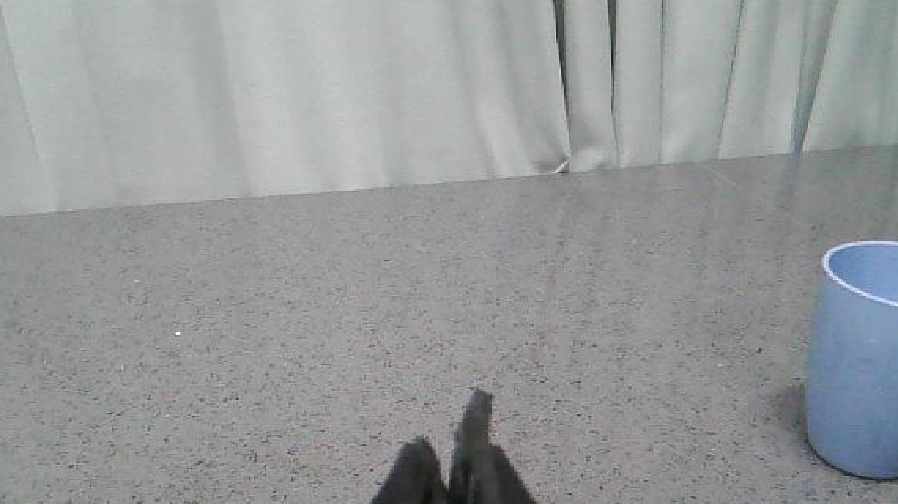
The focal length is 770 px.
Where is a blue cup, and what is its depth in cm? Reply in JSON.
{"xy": [887, 359], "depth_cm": 35.7}
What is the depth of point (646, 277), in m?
0.615
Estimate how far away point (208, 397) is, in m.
0.475
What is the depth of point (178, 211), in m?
0.760
